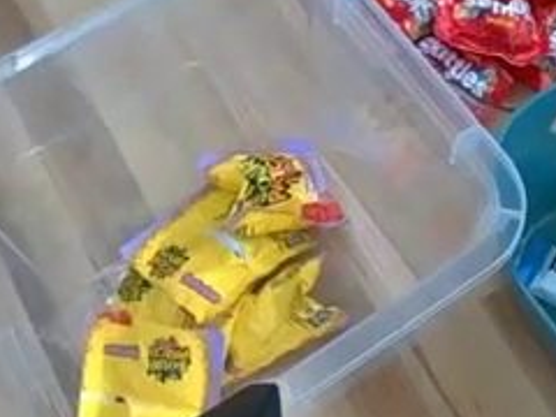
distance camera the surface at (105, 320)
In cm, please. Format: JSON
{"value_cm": 42.3}
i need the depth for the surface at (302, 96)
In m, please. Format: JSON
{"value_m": 0.487}
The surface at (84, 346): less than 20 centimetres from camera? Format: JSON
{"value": false}
